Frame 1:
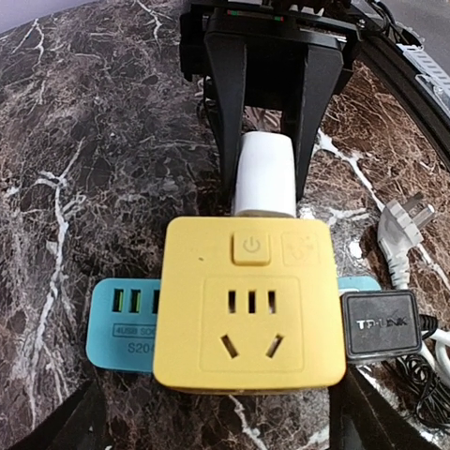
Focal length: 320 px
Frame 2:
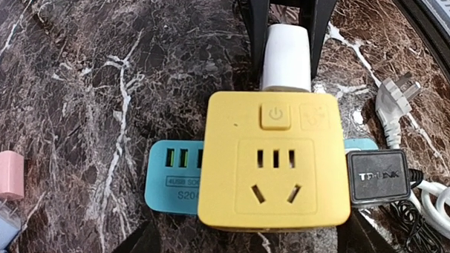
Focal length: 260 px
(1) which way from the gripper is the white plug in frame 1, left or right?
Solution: right
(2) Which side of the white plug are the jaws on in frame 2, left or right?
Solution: left
